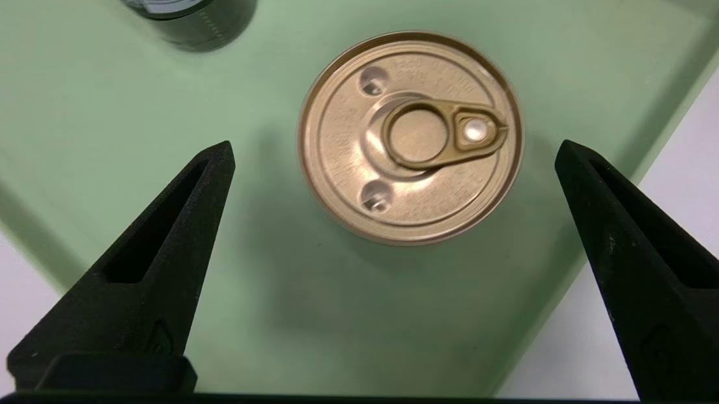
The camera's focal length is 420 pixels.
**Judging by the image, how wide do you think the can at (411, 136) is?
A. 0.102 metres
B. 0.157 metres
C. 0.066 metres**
C

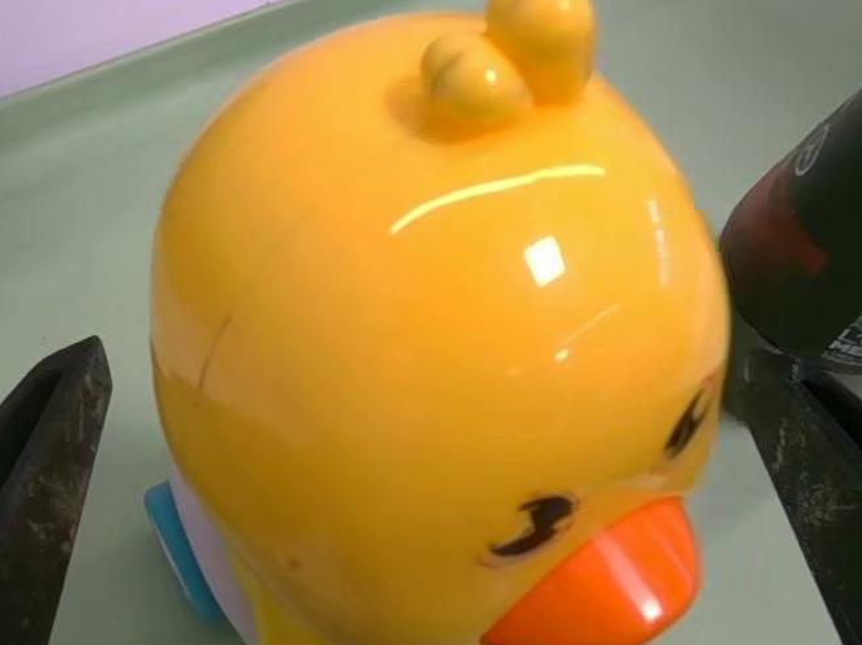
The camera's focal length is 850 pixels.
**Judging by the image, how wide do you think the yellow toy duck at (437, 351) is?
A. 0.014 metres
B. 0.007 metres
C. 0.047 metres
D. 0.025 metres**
C

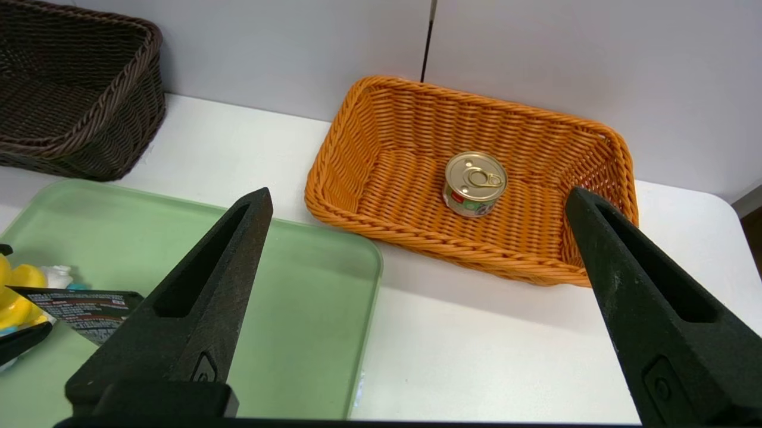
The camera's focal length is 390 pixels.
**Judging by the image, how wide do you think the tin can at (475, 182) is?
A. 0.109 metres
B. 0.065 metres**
B

